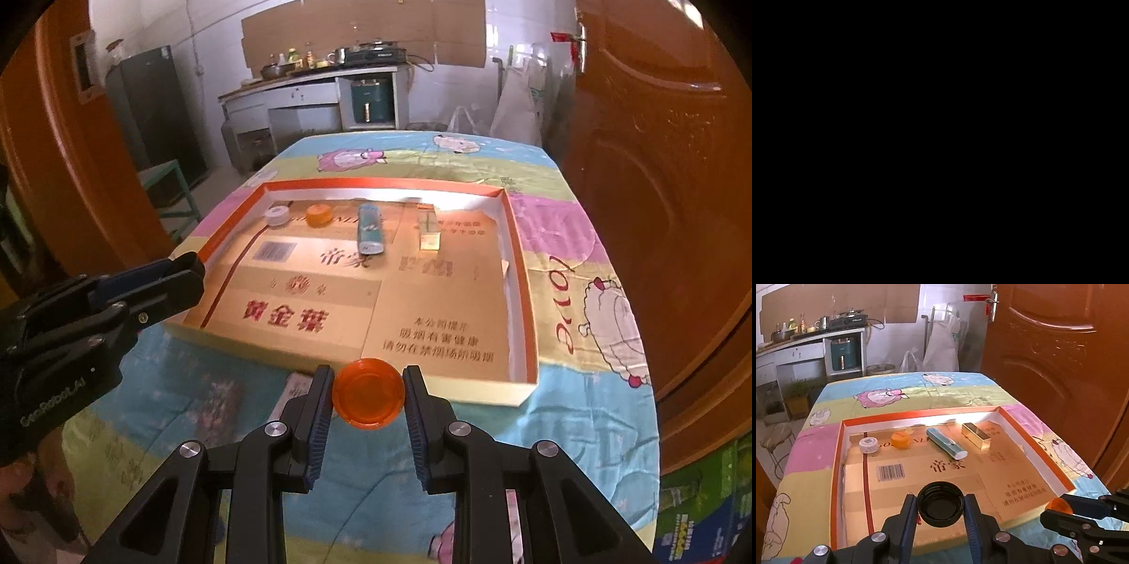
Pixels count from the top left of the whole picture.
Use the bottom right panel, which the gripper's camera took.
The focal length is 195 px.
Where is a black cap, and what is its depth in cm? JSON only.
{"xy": [940, 508], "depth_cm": 11.5}
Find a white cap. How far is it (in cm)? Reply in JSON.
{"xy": [868, 445], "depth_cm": 27.2}
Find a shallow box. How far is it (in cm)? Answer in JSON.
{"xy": [834, 482], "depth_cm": 20.2}
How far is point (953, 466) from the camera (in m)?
0.268
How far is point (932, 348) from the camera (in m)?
1.416
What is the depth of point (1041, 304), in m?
0.539
